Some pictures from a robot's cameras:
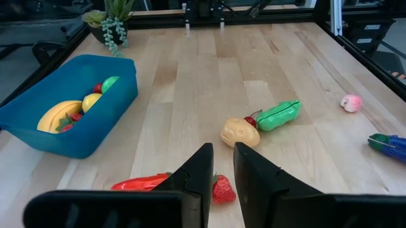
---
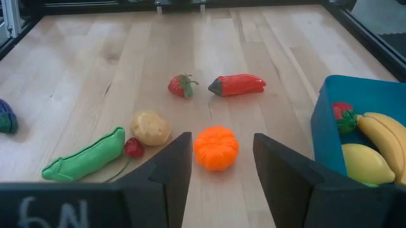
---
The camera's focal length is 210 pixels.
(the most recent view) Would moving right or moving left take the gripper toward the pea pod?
left
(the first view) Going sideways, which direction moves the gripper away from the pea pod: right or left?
left
